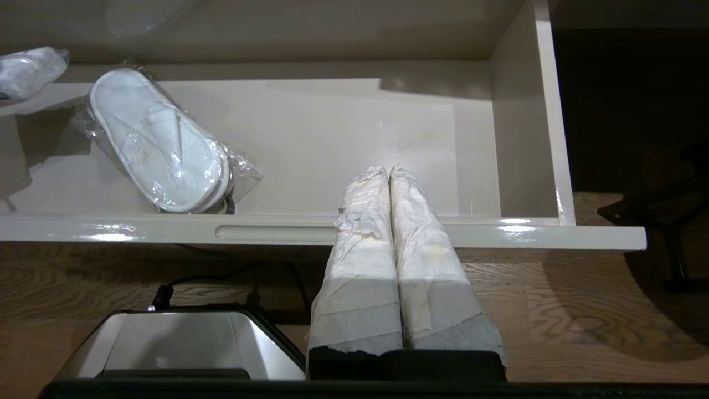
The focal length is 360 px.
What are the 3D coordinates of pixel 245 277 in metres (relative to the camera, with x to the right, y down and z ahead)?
(-0.281, 0.185, 0.870)

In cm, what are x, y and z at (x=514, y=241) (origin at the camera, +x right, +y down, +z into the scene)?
(12.1, 3.1, 27.9)

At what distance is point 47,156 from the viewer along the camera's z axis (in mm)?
527

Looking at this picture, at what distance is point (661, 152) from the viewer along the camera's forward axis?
944 mm

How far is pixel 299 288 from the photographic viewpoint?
0.859 meters

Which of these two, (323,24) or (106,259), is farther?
(106,259)

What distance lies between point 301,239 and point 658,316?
38.75 inches

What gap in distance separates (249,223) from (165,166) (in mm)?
259

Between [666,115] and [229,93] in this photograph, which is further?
[666,115]

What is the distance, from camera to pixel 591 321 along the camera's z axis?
2.780 feet

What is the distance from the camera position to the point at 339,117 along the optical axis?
1.733ft

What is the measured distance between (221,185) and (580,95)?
983 mm

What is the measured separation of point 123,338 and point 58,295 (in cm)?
43.5

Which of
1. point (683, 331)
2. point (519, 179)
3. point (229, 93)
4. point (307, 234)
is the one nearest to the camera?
point (307, 234)

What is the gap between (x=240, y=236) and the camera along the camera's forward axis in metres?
0.281

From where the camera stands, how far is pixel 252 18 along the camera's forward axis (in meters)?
0.453

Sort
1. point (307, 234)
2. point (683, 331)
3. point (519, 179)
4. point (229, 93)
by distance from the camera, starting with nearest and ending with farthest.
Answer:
1. point (307, 234)
2. point (519, 179)
3. point (229, 93)
4. point (683, 331)

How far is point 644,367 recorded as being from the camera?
828mm

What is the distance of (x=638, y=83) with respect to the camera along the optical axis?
0.990m

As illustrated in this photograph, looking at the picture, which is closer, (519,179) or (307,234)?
(307,234)

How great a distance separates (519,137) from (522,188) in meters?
0.062

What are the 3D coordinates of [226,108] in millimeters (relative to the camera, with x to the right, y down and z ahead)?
(-202, -141, 537)

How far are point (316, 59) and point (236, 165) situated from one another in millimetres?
203
